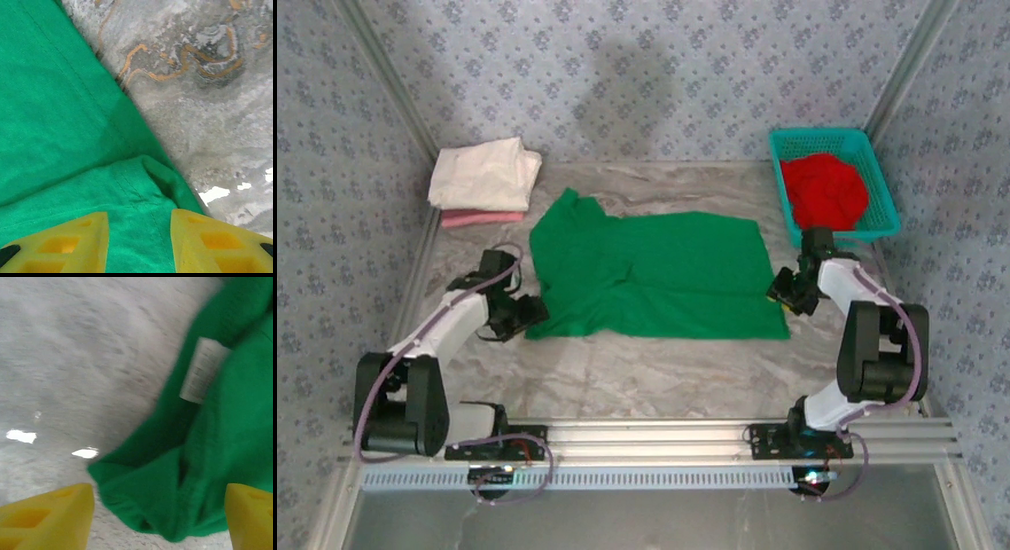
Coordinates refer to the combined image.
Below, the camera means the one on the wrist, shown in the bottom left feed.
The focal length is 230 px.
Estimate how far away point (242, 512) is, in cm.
7.6
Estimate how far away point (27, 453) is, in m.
0.111
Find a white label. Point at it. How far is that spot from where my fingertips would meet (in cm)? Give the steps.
Where the fingertips would meet: pixel (159, 496), depth ≈ 9.3 cm
White label: pixel (203, 368), depth ≈ 10.8 cm
Forward = object depth - fingertip depth = 10.8 - 9.3 = 1.5 cm
Right of the fingertips ≈ 2.1 cm
Down from the fingertips ≈ -5.5 cm
Distance = sqrt(forward^2 + right^2 + down^2) = sqrt(1.5^2 + 2.1^2 + (-5.5)^2) = 6.1 cm
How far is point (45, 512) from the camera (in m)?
0.071
